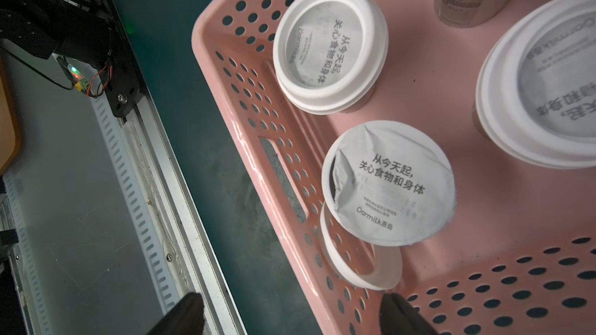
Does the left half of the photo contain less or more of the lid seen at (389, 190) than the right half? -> Less
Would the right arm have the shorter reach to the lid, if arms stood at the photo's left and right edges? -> Yes
